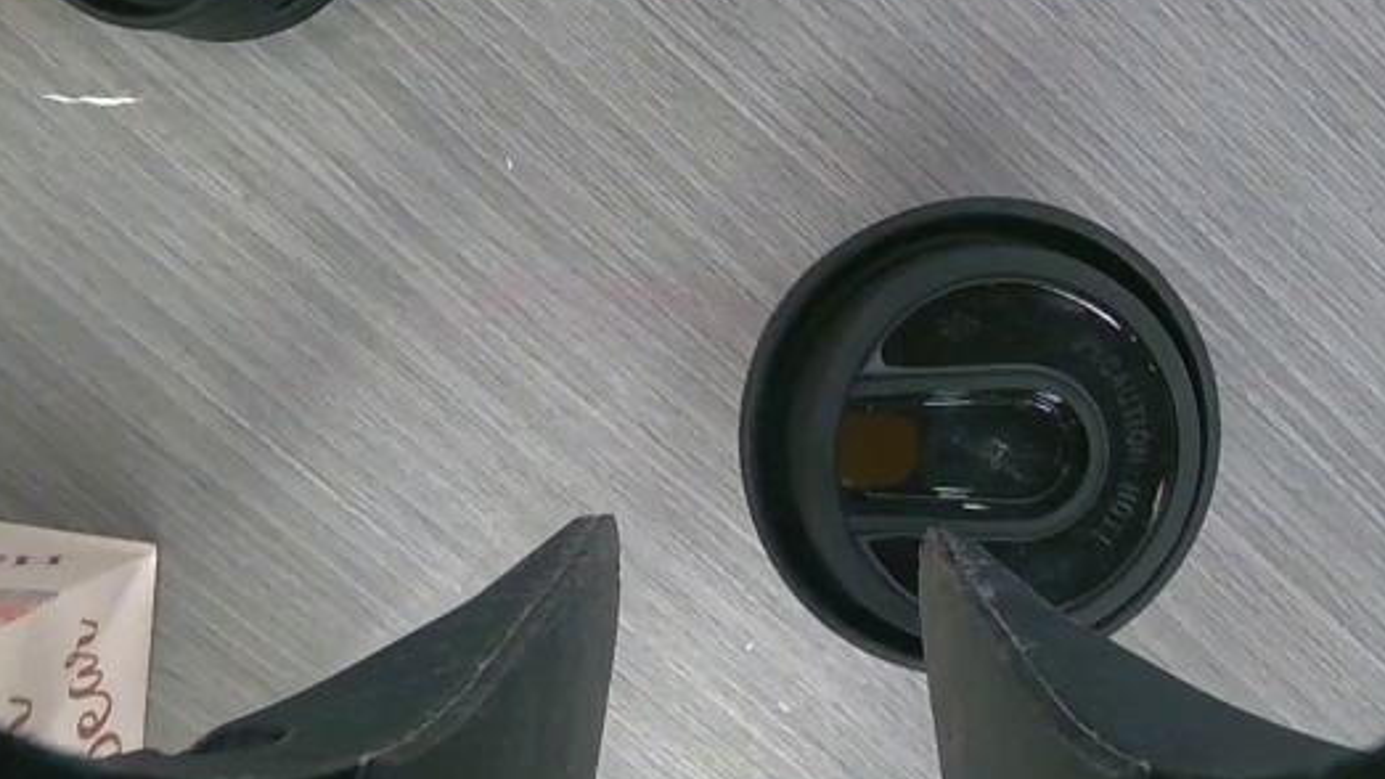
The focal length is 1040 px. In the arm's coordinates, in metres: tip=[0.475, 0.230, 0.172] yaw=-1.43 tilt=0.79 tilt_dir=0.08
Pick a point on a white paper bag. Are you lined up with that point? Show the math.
White paper bag: at (41, 613)
Spot straight below the gripper: (753, 507)
Error right in the picture ~ -0.173 m
Error up in the picture ~ -0.039 m
Picture right, in the arm's axes = (cos(yaw), sin(yaw)) = (cos(-1.43), sin(-1.43)) = (0.140, -0.990)
Picture up, in the arm's axes = (-sin(yaw), cos(yaw)) = (0.990, 0.140)
Move = error right * picture right + error up * picture up = -0.173 * (0.140, -0.990) + (-0.039) * (0.990, 0.140) = (-0.063, 0.166) m
Target = tip + move = (0.475, 0.230) + (-0.063, 0.166) = (0.412, 0.396) m
Distance to move = sqrt((-0.063)**2 + 0.166**2) = 0.178 m
Lined up (within 0.02 m)? 0.178 >= 0.02, so no
